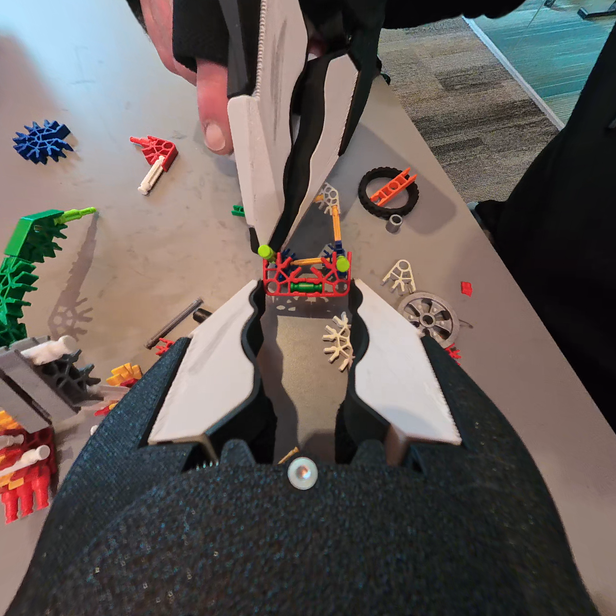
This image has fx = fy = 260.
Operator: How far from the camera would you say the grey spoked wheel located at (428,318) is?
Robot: 16.4 cm
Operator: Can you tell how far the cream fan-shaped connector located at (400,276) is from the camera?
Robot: 17.2 cm
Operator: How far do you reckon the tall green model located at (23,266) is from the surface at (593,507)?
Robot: 31.8 cm
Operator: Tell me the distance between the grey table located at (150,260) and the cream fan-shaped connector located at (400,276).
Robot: 16.6 cm
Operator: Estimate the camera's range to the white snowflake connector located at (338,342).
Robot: 15.4 cm
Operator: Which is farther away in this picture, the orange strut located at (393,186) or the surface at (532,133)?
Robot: The surface at (532,133)
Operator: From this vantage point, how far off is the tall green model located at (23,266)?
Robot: 12.7 cm
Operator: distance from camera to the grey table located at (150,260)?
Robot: 17.0 cm
